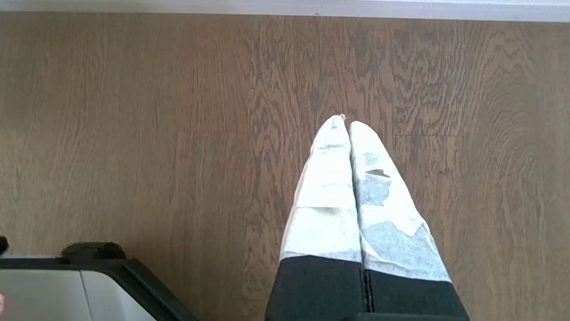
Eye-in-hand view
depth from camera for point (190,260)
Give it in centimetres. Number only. 64.6
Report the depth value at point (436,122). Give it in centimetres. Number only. 64.2
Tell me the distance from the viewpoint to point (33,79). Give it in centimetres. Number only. 70.1
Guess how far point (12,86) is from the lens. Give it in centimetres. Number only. 70.2
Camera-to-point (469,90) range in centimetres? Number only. 64.4
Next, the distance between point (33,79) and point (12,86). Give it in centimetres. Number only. 4.0
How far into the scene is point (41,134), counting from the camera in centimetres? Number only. 68.9
